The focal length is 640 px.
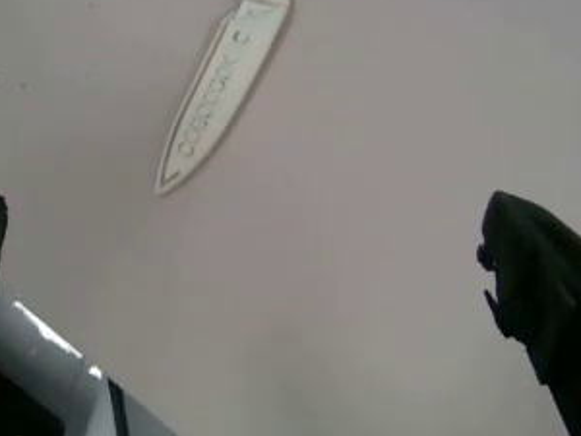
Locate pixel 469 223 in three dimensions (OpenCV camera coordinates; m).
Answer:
(0.082, 0.003, 0.308)

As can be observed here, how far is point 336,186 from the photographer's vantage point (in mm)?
305

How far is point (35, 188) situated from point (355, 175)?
6.03 inches

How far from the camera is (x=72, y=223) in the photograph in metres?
0.290

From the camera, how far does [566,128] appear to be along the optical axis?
0.324 m

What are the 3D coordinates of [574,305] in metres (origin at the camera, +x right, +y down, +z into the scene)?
(0.041, 0.013, 0.100)

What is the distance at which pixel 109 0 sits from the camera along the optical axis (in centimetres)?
31.4

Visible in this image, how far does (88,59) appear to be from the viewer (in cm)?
30.7

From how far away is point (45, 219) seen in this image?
0.290 m

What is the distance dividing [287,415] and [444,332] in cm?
8.0

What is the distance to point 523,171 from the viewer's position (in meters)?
0.317

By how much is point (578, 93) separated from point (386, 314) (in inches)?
5.73

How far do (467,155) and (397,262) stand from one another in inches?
2.47

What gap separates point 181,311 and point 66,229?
0.067 meters

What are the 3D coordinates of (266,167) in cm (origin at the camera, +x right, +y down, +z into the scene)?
(-1.3, -2.4, 30.4)

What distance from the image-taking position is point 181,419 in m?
0.277

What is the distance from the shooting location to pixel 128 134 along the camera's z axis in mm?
301

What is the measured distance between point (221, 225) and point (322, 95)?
0.266ft
